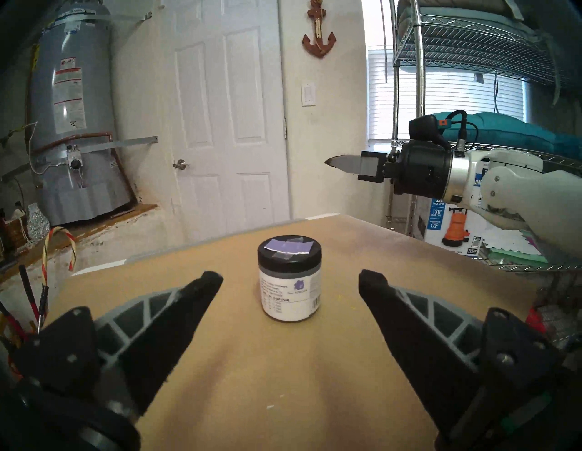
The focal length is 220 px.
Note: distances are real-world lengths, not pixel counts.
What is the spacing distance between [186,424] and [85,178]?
1.512m

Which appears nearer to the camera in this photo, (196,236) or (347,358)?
(347,358)

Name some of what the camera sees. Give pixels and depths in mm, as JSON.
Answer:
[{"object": "lilac rectangle swatch", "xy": [287, 246], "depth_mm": 249}]

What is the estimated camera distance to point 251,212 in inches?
56.44

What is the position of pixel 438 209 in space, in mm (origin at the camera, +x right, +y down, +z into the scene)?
(478, -48, 671)

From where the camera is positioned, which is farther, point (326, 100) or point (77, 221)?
point (77, 221)

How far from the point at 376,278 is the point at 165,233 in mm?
1808

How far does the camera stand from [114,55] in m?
1.224

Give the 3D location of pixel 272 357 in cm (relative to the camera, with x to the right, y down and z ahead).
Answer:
(-1.6, 12.7, 20.3)

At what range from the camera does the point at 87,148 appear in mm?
1063

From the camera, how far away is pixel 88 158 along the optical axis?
1089 millimetres

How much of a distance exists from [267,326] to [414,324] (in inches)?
7.89

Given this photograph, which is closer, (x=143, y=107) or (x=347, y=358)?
(x=347, y=358)

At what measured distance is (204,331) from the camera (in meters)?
0.233

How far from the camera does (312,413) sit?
0.151 meters

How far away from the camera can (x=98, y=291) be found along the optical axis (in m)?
0.292

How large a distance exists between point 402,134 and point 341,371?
45.67 inches

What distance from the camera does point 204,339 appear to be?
8.80 inches
